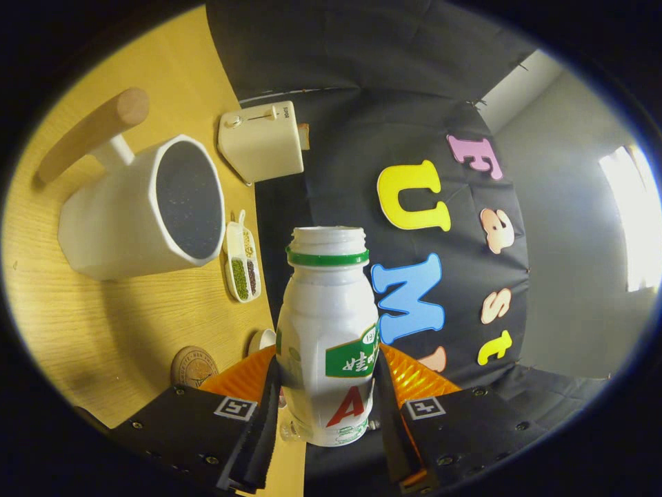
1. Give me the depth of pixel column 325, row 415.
9.6 centimetres
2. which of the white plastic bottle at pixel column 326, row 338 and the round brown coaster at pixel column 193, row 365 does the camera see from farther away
The round brown coaster
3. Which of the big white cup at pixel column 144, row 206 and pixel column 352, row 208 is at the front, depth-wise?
The big white cup at pixel column 144, row 206
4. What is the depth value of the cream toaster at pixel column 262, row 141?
38.3 centimetres
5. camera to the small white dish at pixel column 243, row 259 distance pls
39.6 centimetres
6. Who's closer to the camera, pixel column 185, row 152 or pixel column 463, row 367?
Pixel column 185, row 152
